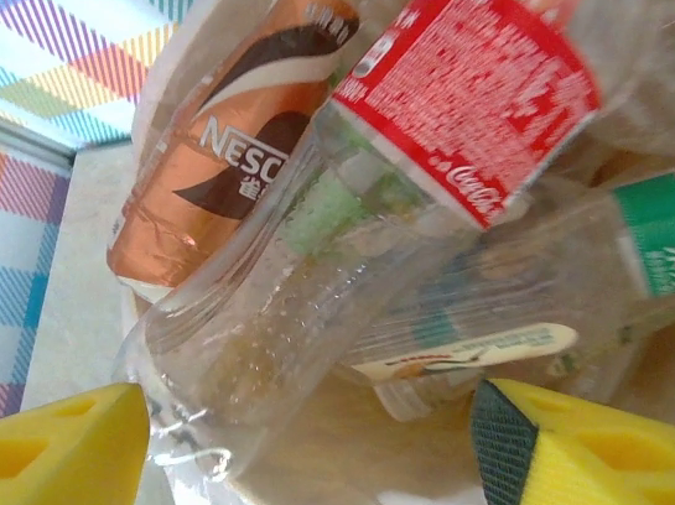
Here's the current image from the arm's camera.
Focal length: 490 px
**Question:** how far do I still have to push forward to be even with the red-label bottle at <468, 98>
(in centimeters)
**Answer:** ~5.4 cm.

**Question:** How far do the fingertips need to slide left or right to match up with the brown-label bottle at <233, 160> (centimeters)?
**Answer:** 2.7 cm left.

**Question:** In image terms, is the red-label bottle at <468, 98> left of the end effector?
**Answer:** No.

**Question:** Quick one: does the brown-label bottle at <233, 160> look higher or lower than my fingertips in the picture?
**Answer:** Higher.

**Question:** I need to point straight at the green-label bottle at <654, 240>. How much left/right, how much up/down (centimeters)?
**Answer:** 10.5 cm right, then 0.3 cm up.

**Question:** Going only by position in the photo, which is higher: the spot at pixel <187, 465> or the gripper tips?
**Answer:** The gripper tips.

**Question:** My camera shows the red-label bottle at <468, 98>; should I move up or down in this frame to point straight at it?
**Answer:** Up.

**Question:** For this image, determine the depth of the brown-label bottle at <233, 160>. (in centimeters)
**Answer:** ~17.7 cm.

